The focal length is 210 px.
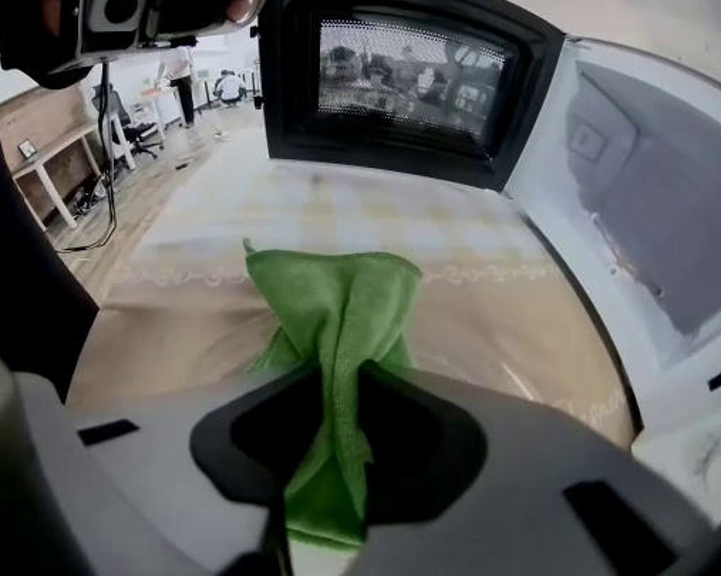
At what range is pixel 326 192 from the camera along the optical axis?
0.240m

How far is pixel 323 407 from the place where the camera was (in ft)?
0.346

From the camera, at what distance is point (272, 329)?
13.7 cm

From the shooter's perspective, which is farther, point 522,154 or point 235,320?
point 522,154

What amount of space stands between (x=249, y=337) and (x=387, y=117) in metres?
0.280

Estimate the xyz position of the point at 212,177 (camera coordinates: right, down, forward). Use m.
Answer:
(-0.211, -0.154, 0.239)

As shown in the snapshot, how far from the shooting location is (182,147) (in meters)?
2.041

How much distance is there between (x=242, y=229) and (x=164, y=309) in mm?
102

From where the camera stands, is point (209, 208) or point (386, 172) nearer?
point (209, 208)

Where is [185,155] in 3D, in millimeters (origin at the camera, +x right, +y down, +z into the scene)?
(-2213, -1630, 1892)

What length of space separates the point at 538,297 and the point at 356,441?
0.211 m

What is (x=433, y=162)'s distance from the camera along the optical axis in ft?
0.831

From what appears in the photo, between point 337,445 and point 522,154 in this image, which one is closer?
point 337,445

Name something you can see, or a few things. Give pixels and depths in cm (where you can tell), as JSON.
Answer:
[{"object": "microwave", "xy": [649, 181]}, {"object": "green cloth", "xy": [336, 309], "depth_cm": 11.6}, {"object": "bench", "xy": [306, 204], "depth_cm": 22.2}]

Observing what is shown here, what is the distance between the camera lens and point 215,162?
0.265 meters

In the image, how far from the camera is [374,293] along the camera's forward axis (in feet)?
0.397

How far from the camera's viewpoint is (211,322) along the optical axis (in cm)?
13.1

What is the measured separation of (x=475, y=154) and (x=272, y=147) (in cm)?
27.7
